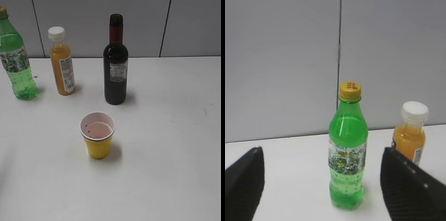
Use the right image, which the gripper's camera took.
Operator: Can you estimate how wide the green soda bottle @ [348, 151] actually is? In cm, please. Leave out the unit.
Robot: 5.9
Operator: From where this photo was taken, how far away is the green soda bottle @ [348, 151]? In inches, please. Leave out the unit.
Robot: 13.6
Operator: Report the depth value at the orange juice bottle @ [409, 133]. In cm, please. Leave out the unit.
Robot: 38.2
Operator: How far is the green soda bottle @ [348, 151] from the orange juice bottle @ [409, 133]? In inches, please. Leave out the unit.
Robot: 4.6
